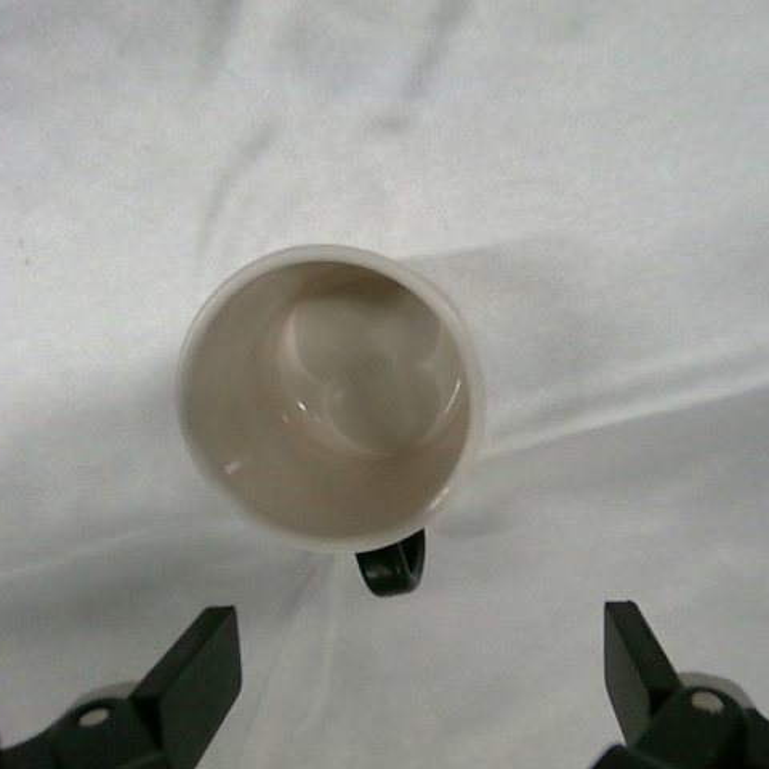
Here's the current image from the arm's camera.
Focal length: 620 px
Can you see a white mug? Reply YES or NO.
YES
